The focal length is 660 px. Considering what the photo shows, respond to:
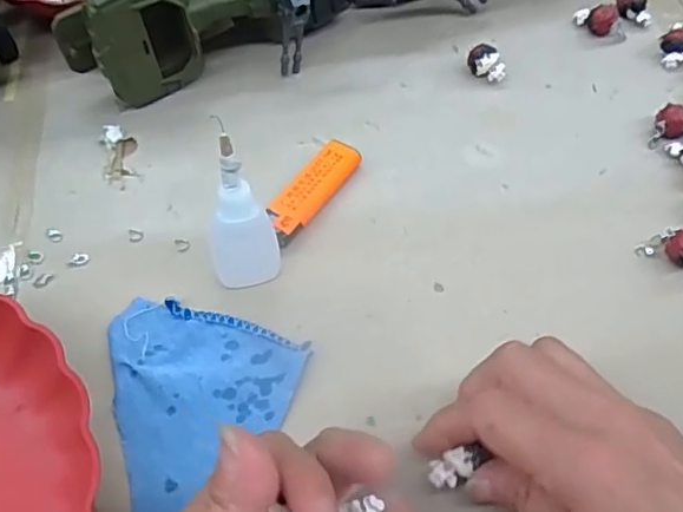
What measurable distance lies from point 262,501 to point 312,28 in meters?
0.382

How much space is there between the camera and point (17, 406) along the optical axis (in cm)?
31.9

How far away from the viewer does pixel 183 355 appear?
33.3 centimetres

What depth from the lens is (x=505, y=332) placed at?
341 mm

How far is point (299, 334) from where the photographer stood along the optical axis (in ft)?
1.106

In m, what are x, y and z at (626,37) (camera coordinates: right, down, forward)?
(0.204, -0.157, 0.477)

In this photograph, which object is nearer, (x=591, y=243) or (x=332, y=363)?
(x=332, y=363)

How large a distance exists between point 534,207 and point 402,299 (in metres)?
0.104

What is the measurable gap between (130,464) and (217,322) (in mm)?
80

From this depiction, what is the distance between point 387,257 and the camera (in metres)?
0.372

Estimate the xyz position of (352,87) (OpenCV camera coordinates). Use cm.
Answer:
(0.7, -11.7, 45.9)

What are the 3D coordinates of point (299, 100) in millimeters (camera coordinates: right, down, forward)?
(-29, -107, 455)

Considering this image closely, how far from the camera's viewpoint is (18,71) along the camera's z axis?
48.8 cm

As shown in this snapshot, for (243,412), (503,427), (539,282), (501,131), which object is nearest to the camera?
(503,427)

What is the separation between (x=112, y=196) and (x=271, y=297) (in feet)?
0.423

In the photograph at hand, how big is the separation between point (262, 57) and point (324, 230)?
16.4 centimetres

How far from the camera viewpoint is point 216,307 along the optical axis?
34.9 centimetres

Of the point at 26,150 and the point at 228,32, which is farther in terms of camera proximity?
the point at 228,32

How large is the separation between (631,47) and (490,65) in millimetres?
107

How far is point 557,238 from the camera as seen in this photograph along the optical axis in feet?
1.230

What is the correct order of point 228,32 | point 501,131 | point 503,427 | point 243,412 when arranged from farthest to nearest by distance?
point 228,32, point 501,131, point 243,412, point 503,427

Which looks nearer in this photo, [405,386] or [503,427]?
[503,427]

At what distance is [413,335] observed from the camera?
0.337 metres
